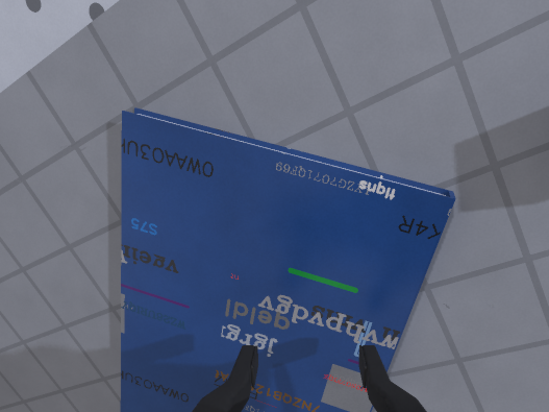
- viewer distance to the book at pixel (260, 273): 18.2 cm.
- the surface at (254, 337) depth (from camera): 19.6 cm.
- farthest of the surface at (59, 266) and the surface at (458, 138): The surface at (59, 266).
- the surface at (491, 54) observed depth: 13.5 cm.
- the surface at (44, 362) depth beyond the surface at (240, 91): 10.0 cm.
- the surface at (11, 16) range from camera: 18.7 cm.
